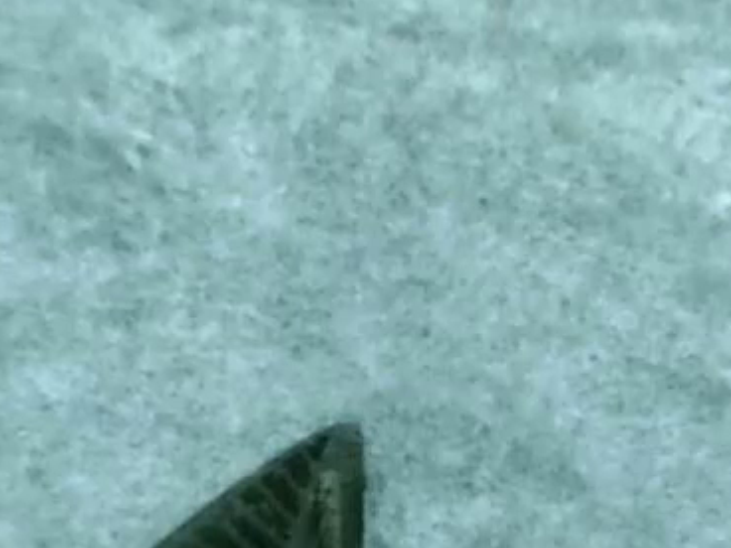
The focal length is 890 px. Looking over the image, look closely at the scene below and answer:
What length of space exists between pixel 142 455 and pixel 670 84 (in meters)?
0.084

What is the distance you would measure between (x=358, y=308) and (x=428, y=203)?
0.016 meters

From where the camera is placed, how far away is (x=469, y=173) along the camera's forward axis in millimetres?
113

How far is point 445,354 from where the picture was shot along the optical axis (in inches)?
4.60

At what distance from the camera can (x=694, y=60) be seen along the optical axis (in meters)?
0.109

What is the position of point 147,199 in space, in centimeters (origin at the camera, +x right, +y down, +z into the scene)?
(-2.8, -1.0, 11.7)

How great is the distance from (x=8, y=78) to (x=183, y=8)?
2.4 cm

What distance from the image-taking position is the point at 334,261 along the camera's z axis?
11.6 centimetres

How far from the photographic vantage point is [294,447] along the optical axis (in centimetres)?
11.3

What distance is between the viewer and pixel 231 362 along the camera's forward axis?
0.120m

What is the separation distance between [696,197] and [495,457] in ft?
0.140

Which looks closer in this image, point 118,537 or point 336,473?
point 336,473

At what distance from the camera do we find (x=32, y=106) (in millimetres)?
116

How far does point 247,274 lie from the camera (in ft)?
0.385

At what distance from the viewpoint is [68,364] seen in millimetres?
122

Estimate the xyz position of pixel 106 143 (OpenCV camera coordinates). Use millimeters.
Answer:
(-33, -16, 116)

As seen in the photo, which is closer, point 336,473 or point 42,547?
point 336,473

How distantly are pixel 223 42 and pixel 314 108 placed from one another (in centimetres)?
1.4

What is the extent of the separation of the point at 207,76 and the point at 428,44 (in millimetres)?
28

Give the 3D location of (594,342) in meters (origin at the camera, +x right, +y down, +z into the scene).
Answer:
(0.030, 0.009, 0.115)
